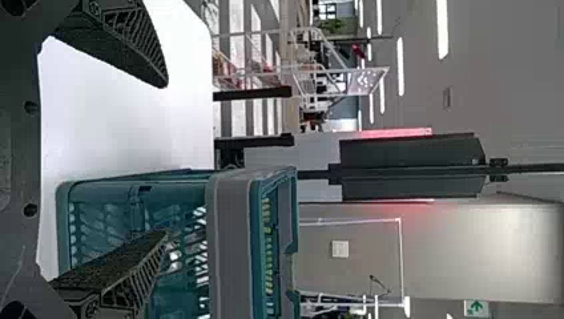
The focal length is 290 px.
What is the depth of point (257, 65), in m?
1.740
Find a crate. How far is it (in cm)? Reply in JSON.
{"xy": [111, 209], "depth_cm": 33.8}
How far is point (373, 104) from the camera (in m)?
6.568
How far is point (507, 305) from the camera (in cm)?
276.6
